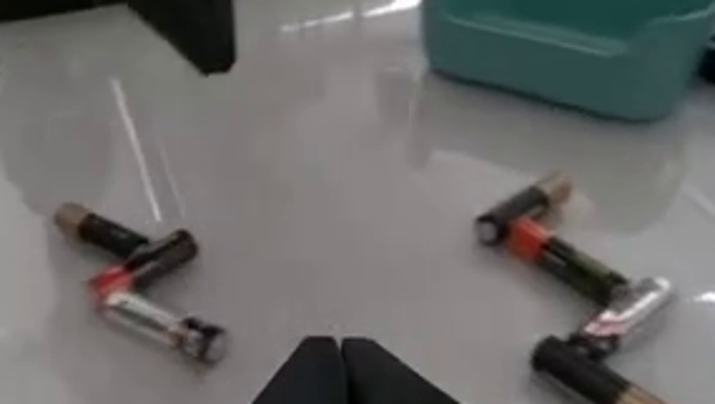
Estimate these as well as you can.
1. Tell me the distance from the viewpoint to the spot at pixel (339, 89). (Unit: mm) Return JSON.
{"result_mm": 468}
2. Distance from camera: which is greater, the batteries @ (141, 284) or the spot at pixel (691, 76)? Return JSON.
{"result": "spot at pixel (691, 76)"}
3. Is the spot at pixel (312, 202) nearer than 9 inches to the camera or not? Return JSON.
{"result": false}
